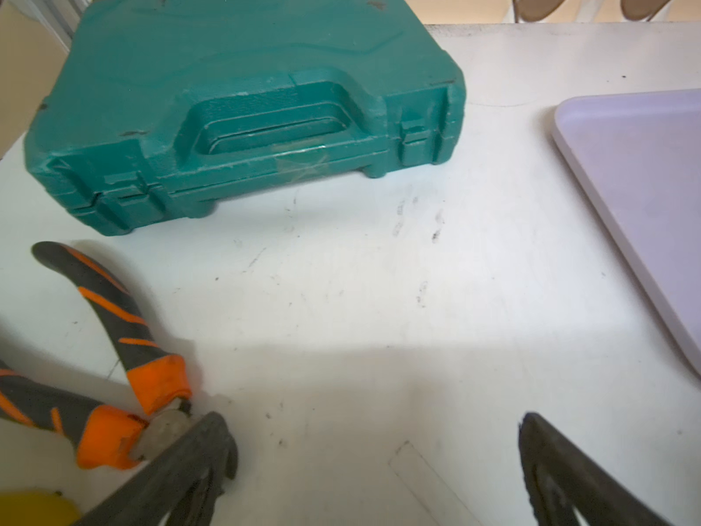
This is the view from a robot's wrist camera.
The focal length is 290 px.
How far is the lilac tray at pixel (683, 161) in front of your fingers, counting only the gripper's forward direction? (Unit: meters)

0.160 meters.

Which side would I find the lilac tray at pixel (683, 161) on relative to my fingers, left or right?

Right.

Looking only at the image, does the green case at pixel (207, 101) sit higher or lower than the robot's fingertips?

Higher.

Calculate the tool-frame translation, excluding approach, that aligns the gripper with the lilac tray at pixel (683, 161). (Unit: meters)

Right 0.227 meters, then up 0.053 meters.

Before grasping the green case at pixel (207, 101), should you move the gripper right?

No.

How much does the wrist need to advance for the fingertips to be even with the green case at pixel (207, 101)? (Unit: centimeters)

12.7 centimeters.

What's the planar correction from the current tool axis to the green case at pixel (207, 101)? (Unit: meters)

Left 0.096 meters, then up 0.089 meters.

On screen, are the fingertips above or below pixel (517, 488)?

Above.

